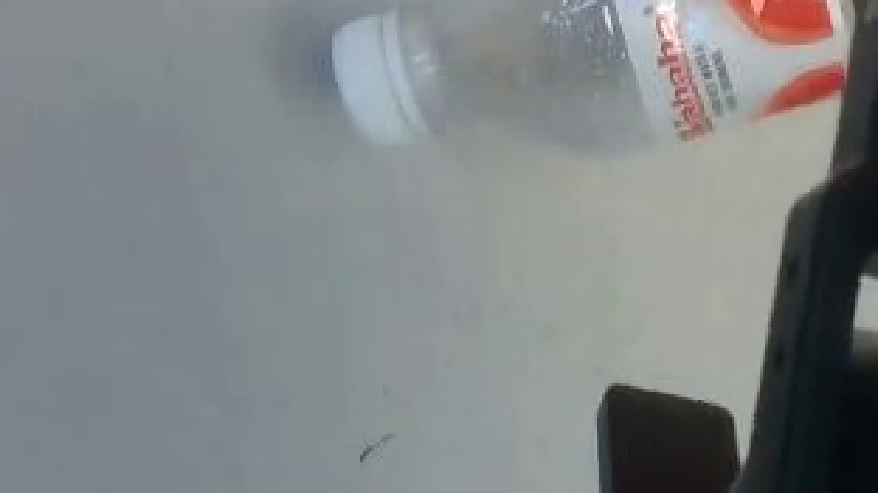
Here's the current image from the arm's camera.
Which horizontal direction in the frame leads the white cap at (x=367, y=49) to the bottle? Answer: right
Based on the image, is the white cap at (x=367, y=49) less than 30mm across? True or false? Answer: true
